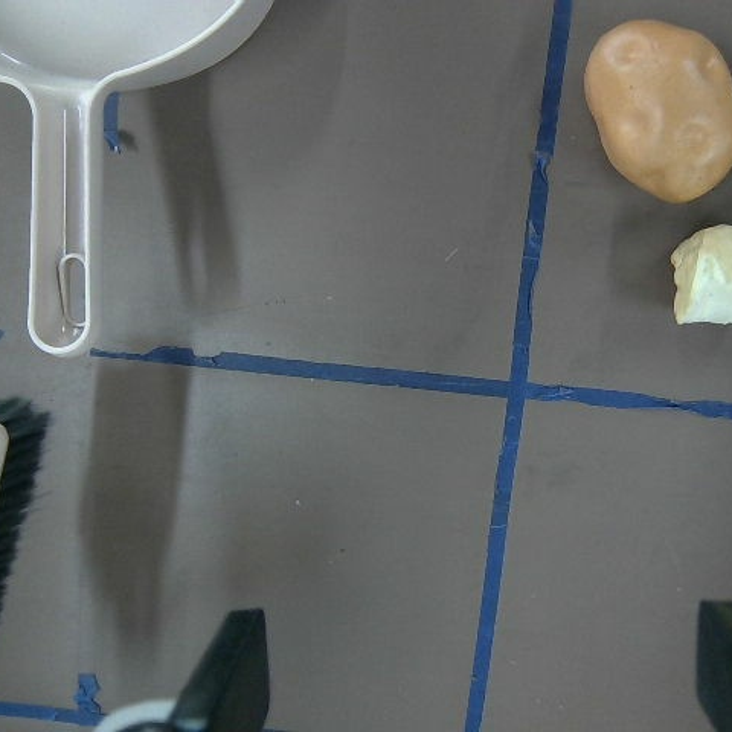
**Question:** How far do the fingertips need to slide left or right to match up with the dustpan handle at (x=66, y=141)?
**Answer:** Left: 18.2 centimeters.

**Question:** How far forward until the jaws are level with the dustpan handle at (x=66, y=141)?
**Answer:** 19.2 centimeters.

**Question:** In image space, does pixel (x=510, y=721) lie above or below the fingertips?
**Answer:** Below.

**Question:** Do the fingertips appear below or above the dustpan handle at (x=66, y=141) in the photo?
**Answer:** Below.

